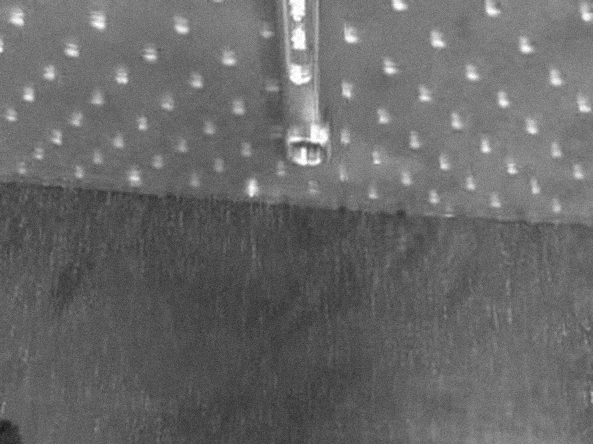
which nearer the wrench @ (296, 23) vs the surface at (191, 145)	wrench @ (296, 23)
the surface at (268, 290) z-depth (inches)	10
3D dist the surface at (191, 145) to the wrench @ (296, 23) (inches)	3
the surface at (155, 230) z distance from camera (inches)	11
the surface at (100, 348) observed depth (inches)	10
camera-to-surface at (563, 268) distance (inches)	10
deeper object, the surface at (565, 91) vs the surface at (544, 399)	surface at (544, 399)
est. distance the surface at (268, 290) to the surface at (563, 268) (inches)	5
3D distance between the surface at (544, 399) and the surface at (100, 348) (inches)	7
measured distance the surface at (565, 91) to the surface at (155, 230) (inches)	7
